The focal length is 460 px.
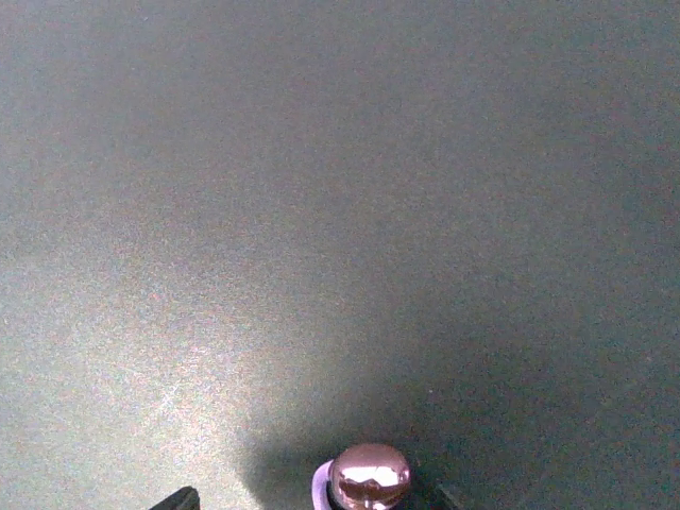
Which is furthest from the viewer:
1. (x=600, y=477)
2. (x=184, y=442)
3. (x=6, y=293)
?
(x=6, y=293)

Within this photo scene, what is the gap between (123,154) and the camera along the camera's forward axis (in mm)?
147

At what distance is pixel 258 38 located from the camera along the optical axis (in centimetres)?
14.3

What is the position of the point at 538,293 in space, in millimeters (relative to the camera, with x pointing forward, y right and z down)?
(115, 48, 9)

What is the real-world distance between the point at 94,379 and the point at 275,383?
0.060 metres

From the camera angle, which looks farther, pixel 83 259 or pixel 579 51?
pixel 83 259

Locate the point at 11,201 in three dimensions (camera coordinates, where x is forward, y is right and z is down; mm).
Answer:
(154, -117, -19)

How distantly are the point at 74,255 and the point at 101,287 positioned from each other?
0.052 ft

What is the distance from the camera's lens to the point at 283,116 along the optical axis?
0.450ft

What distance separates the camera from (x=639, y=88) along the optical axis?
0.118 metres

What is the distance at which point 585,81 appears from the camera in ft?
0.397

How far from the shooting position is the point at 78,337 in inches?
5.52

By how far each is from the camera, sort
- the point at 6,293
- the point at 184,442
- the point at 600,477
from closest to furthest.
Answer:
the point at 600,477 → the point at 184,442 → the point at 6,293

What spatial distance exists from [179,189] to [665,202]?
0.130m

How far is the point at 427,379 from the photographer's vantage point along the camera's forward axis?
0.117 meters

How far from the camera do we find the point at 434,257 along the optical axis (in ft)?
0.399

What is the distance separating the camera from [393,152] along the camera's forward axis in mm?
128

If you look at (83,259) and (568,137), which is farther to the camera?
(83,259)

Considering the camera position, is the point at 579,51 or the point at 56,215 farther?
the point at 56,215

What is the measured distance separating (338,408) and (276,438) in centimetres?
1.9

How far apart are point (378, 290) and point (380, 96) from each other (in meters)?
0.055

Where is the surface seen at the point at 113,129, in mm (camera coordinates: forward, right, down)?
(150, -77, -43)
